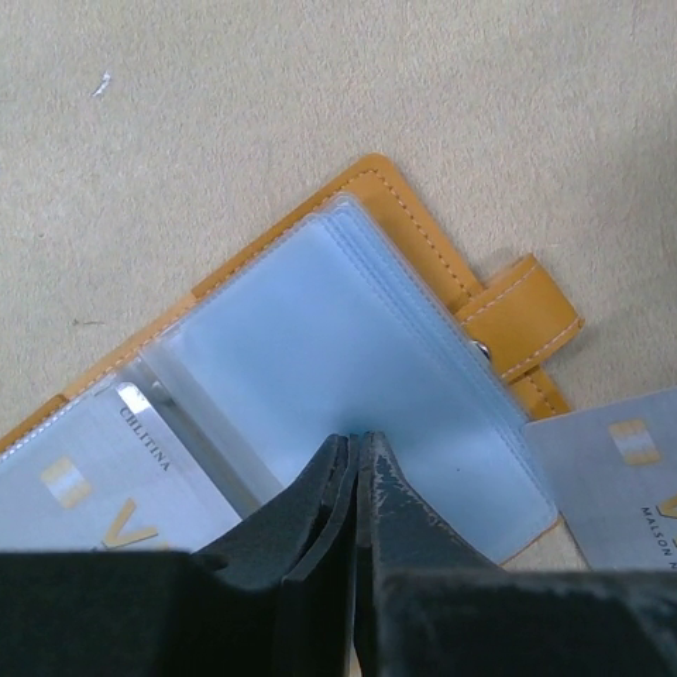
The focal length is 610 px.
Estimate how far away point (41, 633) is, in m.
0.030
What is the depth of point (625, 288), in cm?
15.4
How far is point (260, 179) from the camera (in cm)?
15.2
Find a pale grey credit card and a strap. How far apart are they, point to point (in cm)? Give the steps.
Pale grey credit card: at (666, 471), depth ~ 13.2 cm
Strap: at (521, 318), depth ~ 14.8 cm
Difference in the image plane ~ 4.5 cm
Depth difference = 14.8 - 13.2 = 1.6 cm
Distance = sqrt(difference in the image plane**2 + depth difference**2) = sqrt(4.5**2 + 1.6**2) = 4.8 cm
